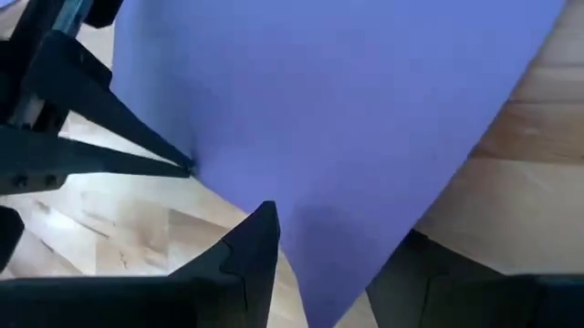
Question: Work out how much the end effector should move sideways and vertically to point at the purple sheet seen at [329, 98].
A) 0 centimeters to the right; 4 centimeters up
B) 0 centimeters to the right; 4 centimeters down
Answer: A) 0 centimeters to the right; 4 centimeters up

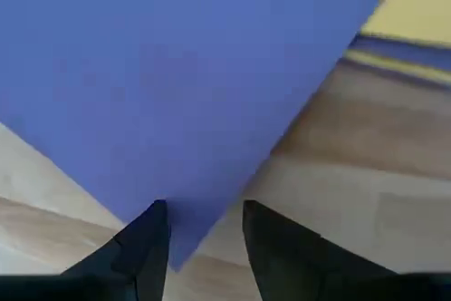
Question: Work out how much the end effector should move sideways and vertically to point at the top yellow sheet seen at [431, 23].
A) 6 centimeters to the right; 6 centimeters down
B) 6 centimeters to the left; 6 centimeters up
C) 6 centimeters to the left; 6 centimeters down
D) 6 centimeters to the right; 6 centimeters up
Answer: D) 6 centimeters to the right; 6 centimeters up

